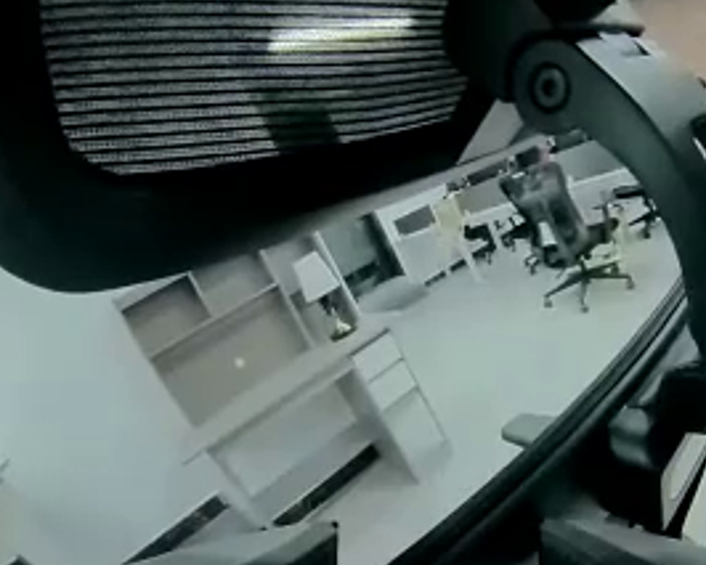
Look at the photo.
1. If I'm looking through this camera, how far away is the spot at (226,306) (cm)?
172.7 centimetres from the camera.
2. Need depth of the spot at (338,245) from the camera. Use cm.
Approximately 507.8 centimetres.
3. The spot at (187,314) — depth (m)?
Around 1.665 metres.
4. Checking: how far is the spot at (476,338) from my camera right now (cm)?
It's 280.7 centimetres away.
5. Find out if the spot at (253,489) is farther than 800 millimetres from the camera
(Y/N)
Y
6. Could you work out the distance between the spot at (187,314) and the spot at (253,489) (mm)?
It's about 799 millimetres.
